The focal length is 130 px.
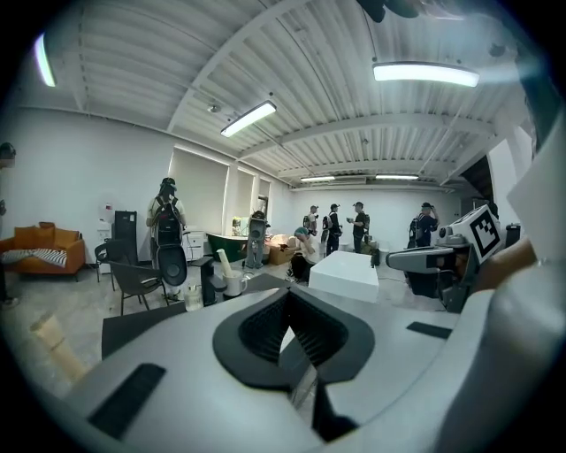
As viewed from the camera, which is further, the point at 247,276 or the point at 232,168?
the point at 232,168

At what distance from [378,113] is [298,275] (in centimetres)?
310.0

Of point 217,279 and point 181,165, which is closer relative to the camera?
point 217,279

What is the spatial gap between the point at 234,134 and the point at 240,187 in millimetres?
1589

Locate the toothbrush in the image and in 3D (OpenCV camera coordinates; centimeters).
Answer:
[225, 263], at (-27.2, 18.0, 56.5)

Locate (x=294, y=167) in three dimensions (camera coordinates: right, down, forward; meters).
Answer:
(0.315, -1.883, 4.259)

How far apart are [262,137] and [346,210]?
3.686 metres

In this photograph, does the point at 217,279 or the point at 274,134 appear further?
the point at 274,134

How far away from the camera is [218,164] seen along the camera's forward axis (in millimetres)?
3199

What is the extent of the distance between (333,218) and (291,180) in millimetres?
2409

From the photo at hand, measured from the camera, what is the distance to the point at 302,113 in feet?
6.020

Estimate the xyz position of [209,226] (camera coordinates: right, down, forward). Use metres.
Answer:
(-1.936, 0.058, 3.155)

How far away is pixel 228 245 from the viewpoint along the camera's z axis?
2901 mm

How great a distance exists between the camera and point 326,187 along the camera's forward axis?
4.720m

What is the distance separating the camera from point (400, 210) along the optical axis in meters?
3.645

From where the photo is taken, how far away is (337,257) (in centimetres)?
211.9

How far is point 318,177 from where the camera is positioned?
406.2 centimetres

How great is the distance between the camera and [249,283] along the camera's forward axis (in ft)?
2.131
